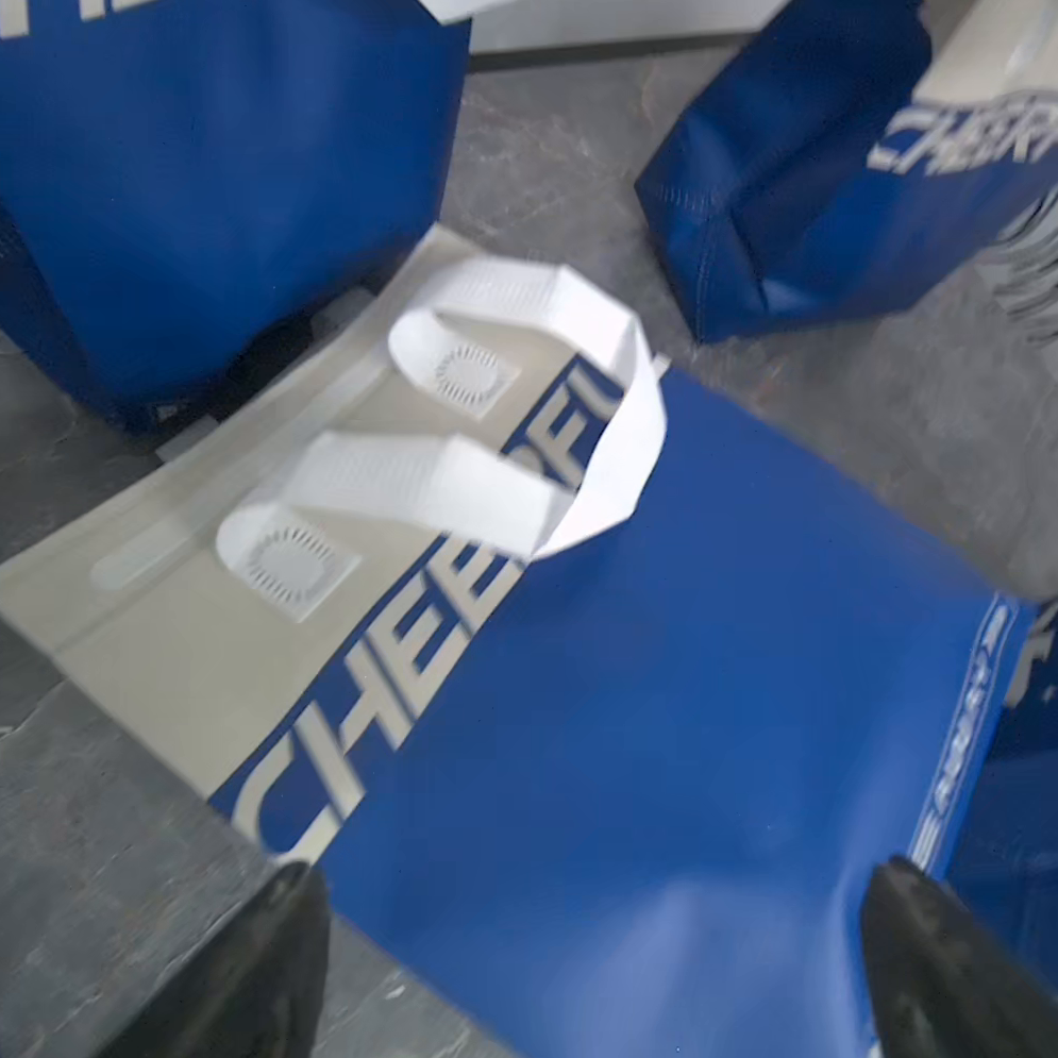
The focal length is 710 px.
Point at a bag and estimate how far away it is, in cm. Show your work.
Pixel: (602, 755)
Edge pixels: (352, 922), (740, 410)
Size in the image = √((740 − 352)² + (922 − 410)²) = 642 px
Physical size ≈ 18.5 cm
Distance from the camera = focal length × physical size ÷ size in the image = 710 × 18.5 ÷ 642 = 20.5 cm
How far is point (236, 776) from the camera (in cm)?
18.1
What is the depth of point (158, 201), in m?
0.229
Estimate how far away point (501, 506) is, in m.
0.192
